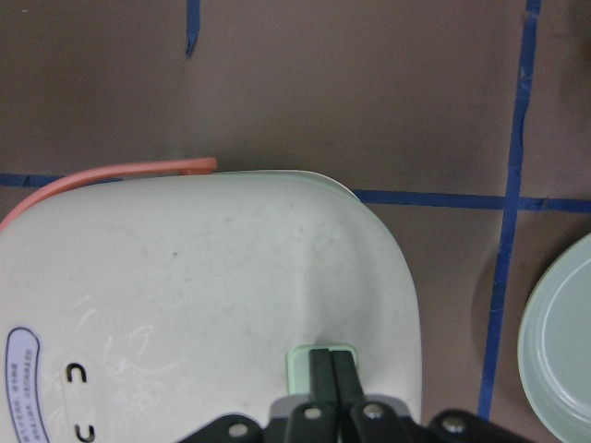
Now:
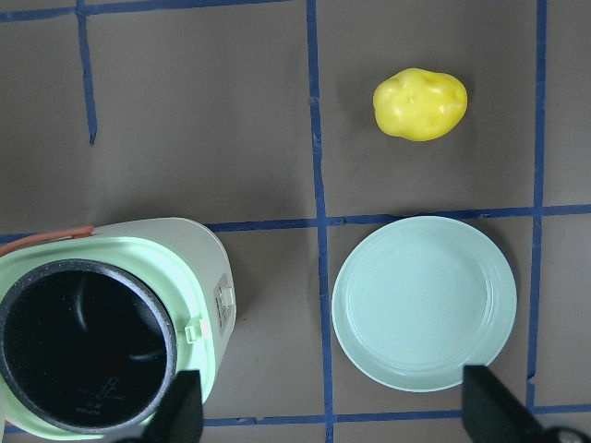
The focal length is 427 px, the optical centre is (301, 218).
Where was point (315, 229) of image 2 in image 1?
[500, 212]
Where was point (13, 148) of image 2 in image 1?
[74, 50]
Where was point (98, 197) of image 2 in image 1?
[188, 133]
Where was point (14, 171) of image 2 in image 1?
[72, 84]
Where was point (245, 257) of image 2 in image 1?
hidden
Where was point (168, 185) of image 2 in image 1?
[292, 125]
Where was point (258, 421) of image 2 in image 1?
out of view
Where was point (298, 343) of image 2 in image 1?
[447, 375]
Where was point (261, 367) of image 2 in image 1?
hidden
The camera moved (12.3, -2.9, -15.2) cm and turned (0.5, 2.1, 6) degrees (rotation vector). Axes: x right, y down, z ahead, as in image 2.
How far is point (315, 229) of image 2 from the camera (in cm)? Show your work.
Match in image 1: (500, 212)
Lens distortion: small
With the camera's turn undone = (500, 212) rotated by (-0.5, -2.1, -6) degrees = (480, 196)
Parallax in x = 480 - 315 = 165 px
Pixels from centre = 480 - 301 = 179 px
Depth = (focal length × move right - pixels from centre × move ahead) / parallax = (427 × 12.3 - 179 × (-15.2)) / 165 = (5252.1 - (-2720.8)) / 165 = 7972.9 / 165 = 48.3 cm
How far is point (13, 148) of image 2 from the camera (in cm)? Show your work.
Match in image 1: (74, 50)
Lens distortion: small
With the camera's turn undone = (74, 50) rotated by (-0.5, -2.1, -6) degrees = (38, 77)
Parallax in y = 77 - 148 = -71 px
Pixels from centre = 77 - 218 = -141 px
Depth = (focal length × move down - pixels from centre × move ahead) / parallax = (427 × (-2.9) - (-141) × (-15.2)) / (-71) = (-1238.3 - 2143.2) / (-71) = -3381.5 / (-71) = 47.6 cm
